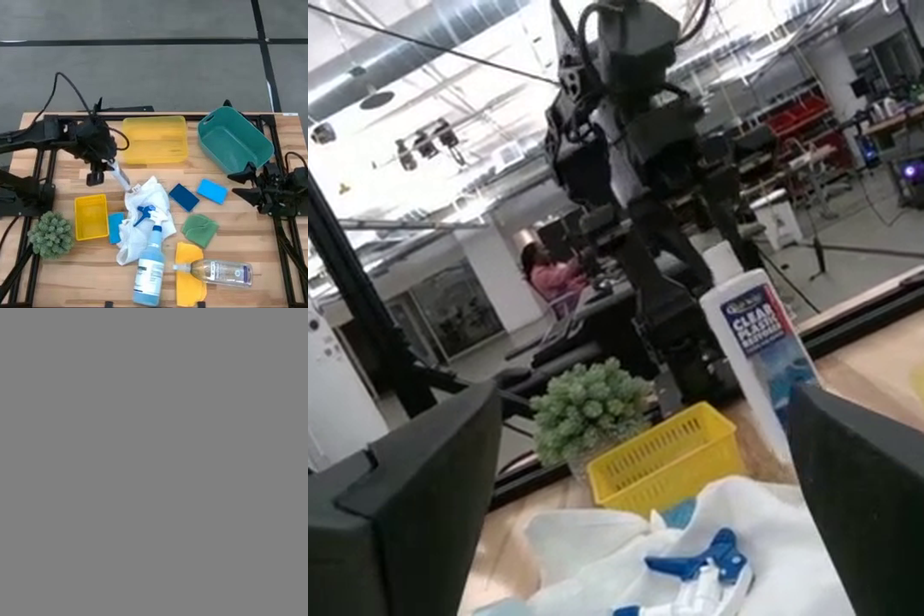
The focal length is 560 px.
Tell me how far into the scene the blue label at pixel x=757, y=349 sits, measured from the camera. Answer in inches. Roughly 17.3 inches from the viewpoint.
how far left-right is the blue label at pixel x=757, y=349 relative to the hand
Answer in inches. Best guess: 4.6 inches right.
